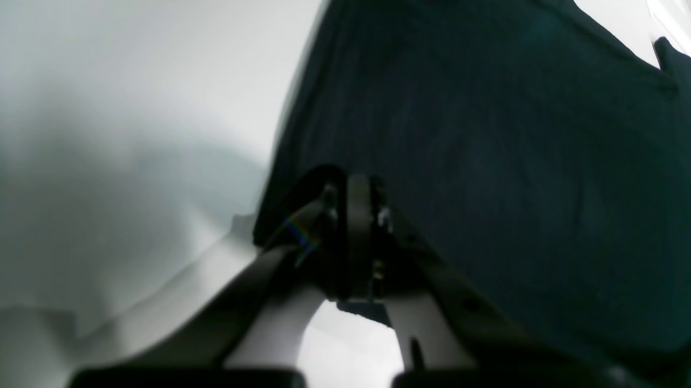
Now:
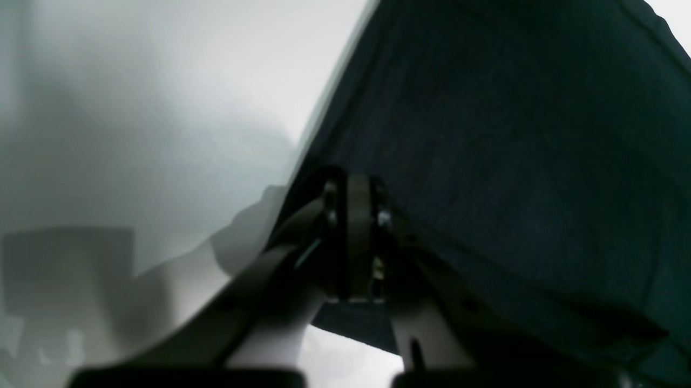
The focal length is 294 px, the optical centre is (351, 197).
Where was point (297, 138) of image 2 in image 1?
[277, 78]
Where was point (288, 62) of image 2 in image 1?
[265, 20]
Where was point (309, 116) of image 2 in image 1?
[285, 61]
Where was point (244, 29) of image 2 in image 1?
out of view
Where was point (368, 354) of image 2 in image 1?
hidden
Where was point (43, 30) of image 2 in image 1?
out of view
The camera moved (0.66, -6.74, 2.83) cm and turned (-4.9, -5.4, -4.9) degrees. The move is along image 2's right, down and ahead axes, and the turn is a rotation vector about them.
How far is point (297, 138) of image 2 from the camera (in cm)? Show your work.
Match in image 1: (277, 78)
Lens distortion: small
Corrected for the turn = (277, 78) rotated by (4.9, 5.4, 4.9) degrees = (315, 45)
Shift in y = 45 - 138 = -93 px
Pixels from centre = 45 - 197 = -152 px
Depth = (focal length * move down - pixels from centre * move ahead) / shift = (294 * (-6.74) - (-152) * 2.83) / (-93) = (-1981.56 - (-430.16)) / (-93) = -1551.4 / (-93) = 16.7 cm
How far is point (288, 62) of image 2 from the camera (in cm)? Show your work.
Match in image 1: (265, 20)
Lens distortion: small
Corrected for the turn = (265, 20) rotated by (4.9, 5.4, 4.9) degrees = (307, -18)
Shift in y = -18 - 62 = -80 px
Pixels from centre = -18 - 197 = -215 px
Depth = (focal length * move down - pixels from centre * move ahead) / shift = (294 * (-6.74) - (-215) * 2.83) / (-80) = (-1981.56 - (-608.45)) / (-80) = -1373.11 / (-80) = 17.2 cm
